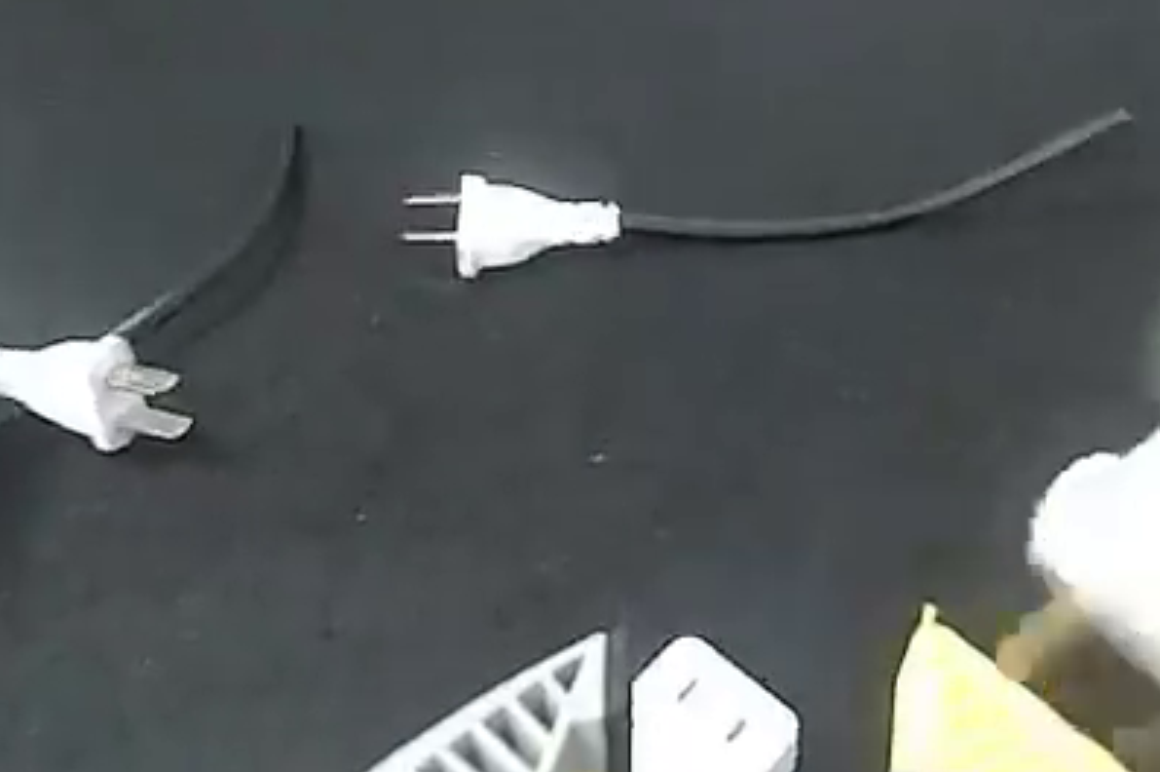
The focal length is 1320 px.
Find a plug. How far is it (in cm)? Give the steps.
Position in the image: (89, 387)
Edge pixels: (70, 340), (78, 433)
Apparent size = sqrt((78 - 70)^2 + (433 - 340)^2) = 93 px
Actual size: about 1.9 cm
Depth = focal length * actual size / apparent size = 1320 * 1.9 / 93 = 27.0 cm
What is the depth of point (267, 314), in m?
0.29
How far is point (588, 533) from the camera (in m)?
0.26
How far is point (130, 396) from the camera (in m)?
0.26
